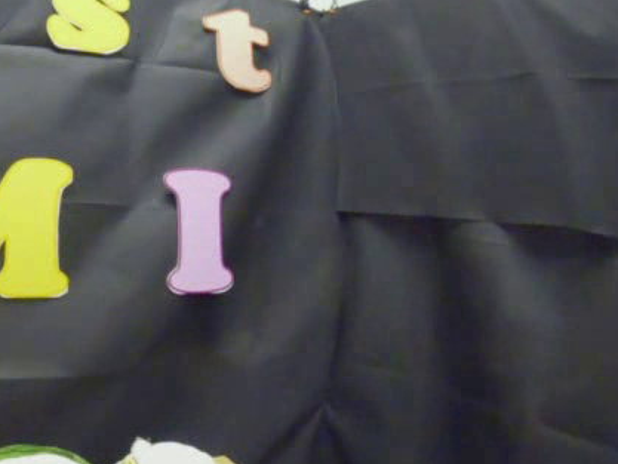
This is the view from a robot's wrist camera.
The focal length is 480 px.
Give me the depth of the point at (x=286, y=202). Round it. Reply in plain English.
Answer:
The camera is 1.2 metres from the point at (x=286, y=202).
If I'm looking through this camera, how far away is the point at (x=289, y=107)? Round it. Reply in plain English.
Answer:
It's roughly 1.3 metres from the lens.
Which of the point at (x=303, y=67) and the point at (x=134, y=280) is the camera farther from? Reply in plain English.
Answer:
The point at (x=303, y=67), by depth.
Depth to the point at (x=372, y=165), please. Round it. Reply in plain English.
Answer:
Maybe 1.2 metres.
